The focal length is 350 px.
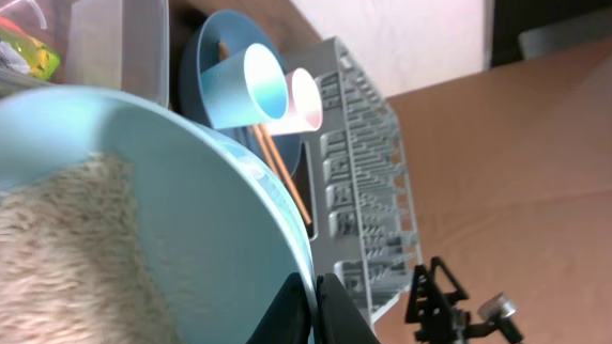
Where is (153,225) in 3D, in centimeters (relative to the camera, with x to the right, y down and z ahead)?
(-5.8, 2.0, 13.2)

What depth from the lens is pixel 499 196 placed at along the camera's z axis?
1.01 m

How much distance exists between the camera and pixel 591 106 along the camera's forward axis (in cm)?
94.6

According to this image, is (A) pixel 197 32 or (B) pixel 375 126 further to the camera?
(B) pixel 375 126

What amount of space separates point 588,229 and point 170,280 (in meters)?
1.12

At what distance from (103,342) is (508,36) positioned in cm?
113.5

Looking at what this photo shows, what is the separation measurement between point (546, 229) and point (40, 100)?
3.749 ft

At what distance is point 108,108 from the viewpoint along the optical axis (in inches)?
3.98

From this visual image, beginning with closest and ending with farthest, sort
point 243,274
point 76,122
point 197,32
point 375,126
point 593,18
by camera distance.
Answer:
1. point 76,122
2. point 243,274
3. point 197,32
4. point 375,126
5. point 593,18

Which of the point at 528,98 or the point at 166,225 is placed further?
the point at 528,98

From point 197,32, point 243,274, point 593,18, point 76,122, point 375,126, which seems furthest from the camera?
point 593,18

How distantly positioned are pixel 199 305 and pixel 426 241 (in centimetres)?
103.5

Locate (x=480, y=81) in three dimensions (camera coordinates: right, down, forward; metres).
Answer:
(0.552, -0.286, 1.084)

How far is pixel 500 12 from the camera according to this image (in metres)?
0.83

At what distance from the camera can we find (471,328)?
1.543ft

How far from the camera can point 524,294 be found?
37.09 inches

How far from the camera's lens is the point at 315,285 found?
0.292ft

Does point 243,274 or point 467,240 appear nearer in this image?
point 243,274

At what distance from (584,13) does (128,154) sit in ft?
4.06

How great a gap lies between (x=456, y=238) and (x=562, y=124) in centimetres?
44.0

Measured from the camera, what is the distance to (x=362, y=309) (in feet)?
1.54

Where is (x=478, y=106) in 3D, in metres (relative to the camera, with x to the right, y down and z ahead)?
(0.540, -0.206, 1.076)

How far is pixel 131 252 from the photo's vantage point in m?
0.13
